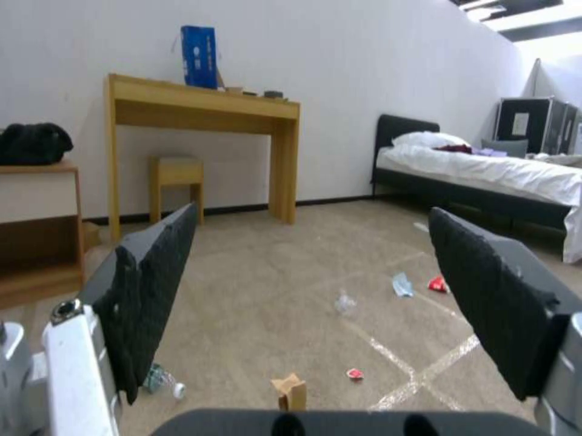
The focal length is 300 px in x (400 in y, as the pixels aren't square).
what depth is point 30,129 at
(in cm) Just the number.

120.0

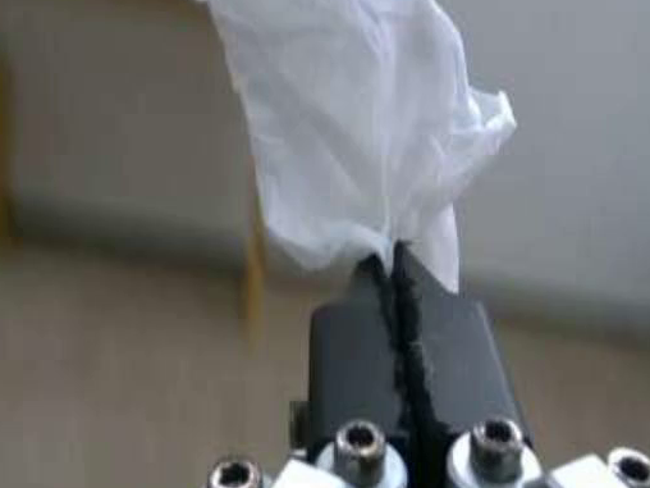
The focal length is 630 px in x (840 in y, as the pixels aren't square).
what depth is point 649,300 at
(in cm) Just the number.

211.0

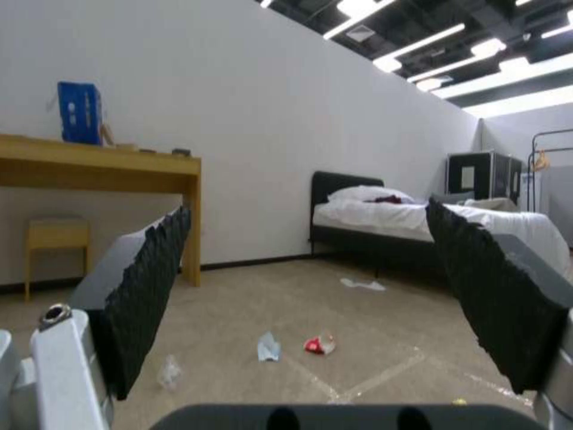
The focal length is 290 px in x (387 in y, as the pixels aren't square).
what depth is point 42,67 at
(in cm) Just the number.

204.7

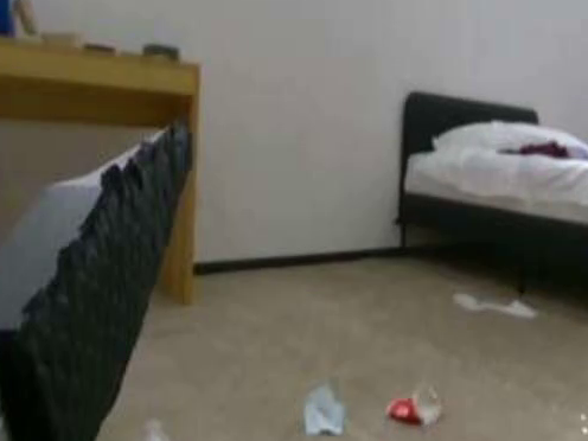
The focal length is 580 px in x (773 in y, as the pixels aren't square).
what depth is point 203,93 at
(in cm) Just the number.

302.4

